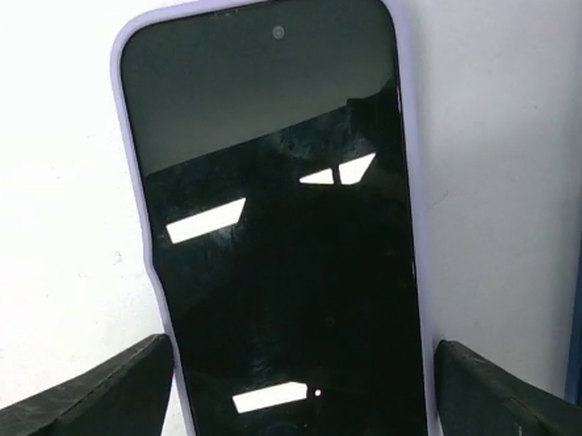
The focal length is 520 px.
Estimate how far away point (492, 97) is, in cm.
12.9
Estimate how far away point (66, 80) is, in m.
0.141
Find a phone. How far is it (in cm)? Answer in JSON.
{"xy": [268, 113], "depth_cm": 12.8}
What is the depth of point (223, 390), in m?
0.151
